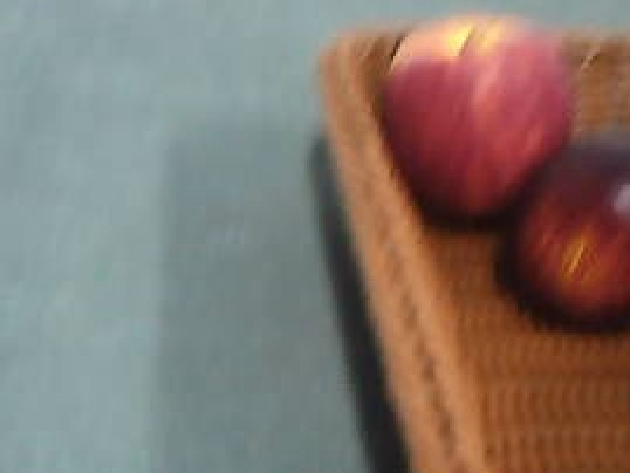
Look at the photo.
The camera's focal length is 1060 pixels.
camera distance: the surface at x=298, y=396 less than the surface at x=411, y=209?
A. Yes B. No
A
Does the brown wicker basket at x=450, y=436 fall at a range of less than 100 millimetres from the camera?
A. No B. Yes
A
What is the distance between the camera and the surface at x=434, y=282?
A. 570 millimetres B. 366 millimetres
B
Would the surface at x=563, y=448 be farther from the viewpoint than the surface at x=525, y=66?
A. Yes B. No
B
